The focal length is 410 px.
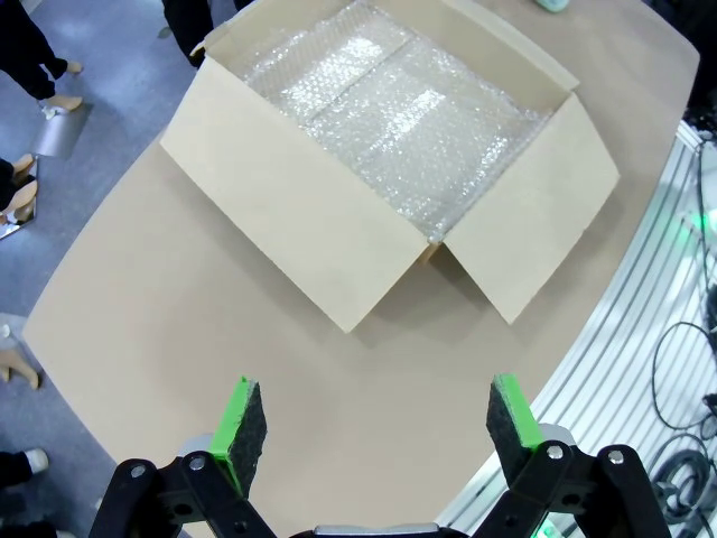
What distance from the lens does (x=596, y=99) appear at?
499mm

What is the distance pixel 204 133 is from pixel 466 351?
0.391 m

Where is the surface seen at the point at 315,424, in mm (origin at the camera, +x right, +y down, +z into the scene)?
(-48, 168, 435)

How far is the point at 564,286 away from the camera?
45.5 centimetres

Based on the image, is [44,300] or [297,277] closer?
[297,277]

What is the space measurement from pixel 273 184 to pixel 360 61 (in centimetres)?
23.9

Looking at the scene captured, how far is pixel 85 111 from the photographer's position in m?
1.563

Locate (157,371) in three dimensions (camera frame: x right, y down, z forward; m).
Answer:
(-0.246, 0.118, 0.448)

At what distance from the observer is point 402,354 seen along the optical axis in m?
0.447

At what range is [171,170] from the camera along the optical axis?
493 millimetres

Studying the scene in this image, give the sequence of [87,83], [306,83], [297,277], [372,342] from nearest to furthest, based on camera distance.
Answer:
[297,277] < [372,342] < [306,83] < [87,83]

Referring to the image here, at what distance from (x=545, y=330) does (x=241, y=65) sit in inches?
20.38

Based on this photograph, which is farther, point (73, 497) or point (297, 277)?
point (73, 497)

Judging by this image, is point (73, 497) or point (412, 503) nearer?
point (412, 503)

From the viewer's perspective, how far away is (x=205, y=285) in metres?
0.465

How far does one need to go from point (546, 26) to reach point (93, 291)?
79.0 cm

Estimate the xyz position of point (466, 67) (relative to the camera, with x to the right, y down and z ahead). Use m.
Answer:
(0.148, -0.283, 0.493)

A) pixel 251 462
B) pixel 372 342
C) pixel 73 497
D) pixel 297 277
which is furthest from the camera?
pixel 73 497

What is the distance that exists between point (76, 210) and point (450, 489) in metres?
1.775

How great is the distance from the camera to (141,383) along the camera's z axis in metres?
0.445

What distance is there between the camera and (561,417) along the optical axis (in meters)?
0.553

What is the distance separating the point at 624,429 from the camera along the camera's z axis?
54.6cm

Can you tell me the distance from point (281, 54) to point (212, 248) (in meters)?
0.288
